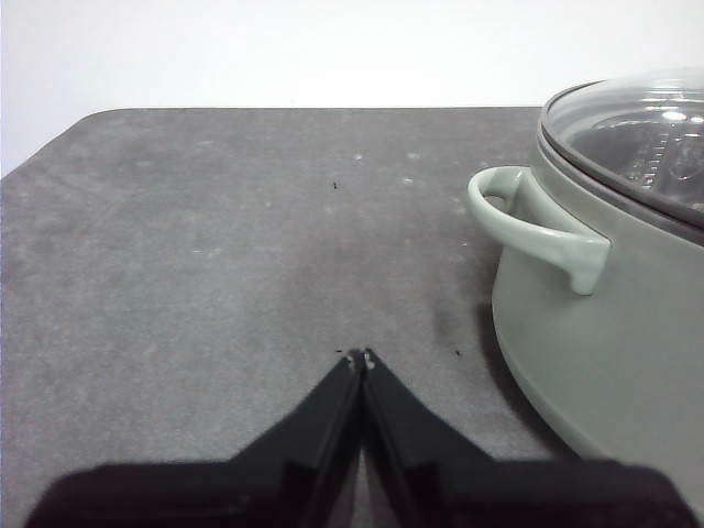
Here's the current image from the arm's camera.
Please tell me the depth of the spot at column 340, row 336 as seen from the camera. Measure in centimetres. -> approximately 32.1 centimetres
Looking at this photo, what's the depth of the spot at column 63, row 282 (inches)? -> approximately 14.3 inches
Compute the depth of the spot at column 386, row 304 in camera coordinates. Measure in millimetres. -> approximately 350 millimetres
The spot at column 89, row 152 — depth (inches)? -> approximately 23.0 inches
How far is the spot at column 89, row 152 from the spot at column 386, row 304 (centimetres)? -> approximately 43.6 centimetres
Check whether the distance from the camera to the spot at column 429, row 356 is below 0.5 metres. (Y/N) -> Y
